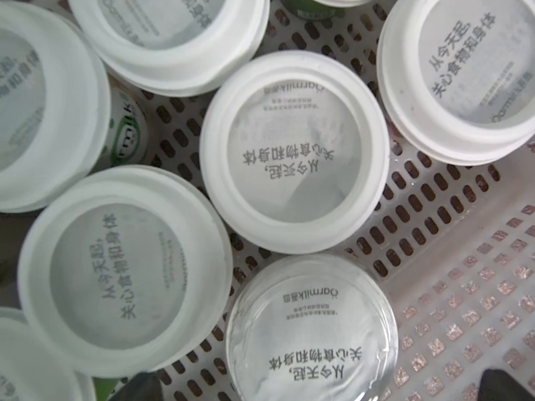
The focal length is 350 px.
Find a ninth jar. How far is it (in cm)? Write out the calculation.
Location: (309, 344)
Edges: (226, 350), (398, 340)
Size in pixels = sqrt((398 - 226)^2 + (350 - 340)^2) = 172 px
True size ≈ 7.2 cm
Depth = focal length * true size / size in pixels = 350 * 7.2 / 172 = 14.7 cm
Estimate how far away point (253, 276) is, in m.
0.147
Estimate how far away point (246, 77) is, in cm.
12.5
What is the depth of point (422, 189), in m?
0.210
